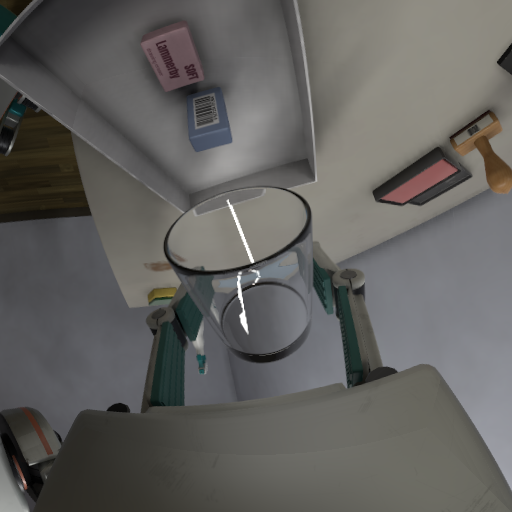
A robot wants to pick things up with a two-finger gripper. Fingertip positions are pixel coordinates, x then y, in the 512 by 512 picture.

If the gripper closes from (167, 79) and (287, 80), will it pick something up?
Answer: No

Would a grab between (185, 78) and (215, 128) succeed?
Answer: Yes

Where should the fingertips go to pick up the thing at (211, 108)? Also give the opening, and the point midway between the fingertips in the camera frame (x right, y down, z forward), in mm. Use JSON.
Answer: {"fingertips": [[167, 111], [243, 97]], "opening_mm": 43, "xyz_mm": [-28, -84, 120]}

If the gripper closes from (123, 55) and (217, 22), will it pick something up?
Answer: Yes

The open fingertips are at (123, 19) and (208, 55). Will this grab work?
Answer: No

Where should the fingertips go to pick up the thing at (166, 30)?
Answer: [[133, 68], [219, 39]]

